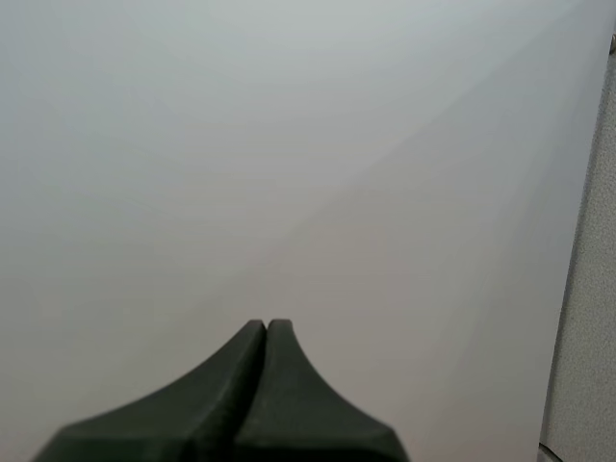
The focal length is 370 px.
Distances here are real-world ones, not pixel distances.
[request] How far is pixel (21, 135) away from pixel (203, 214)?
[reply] about 0.171 m
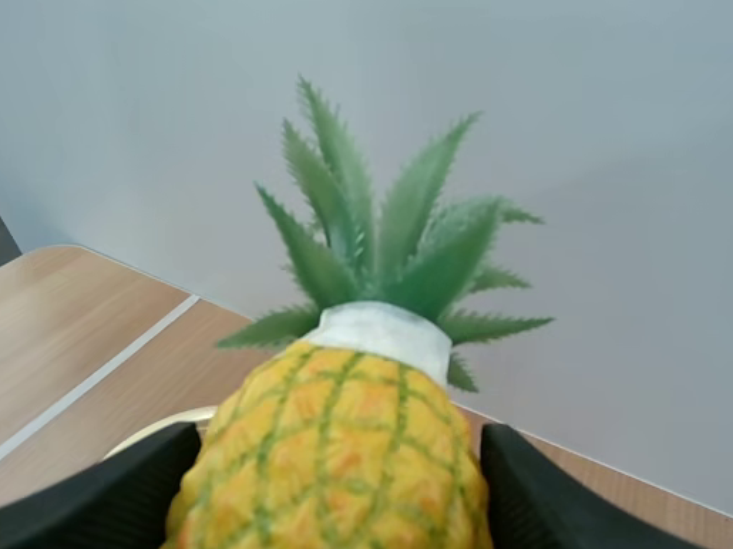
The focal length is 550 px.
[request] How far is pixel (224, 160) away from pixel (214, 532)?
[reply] about 0.391 m
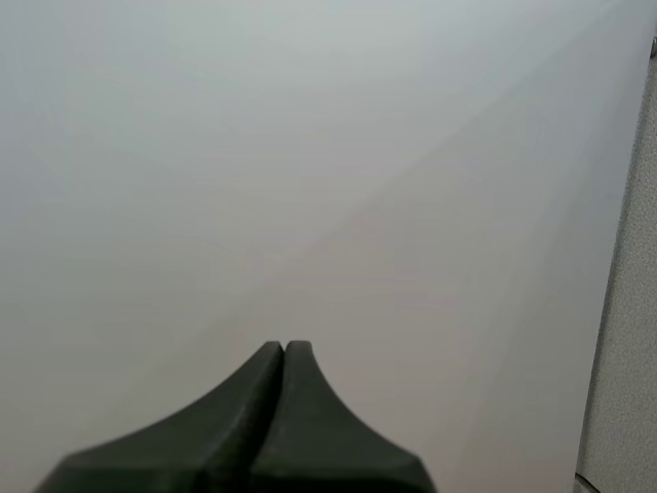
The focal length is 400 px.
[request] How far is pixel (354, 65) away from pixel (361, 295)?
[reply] about 0.220 m
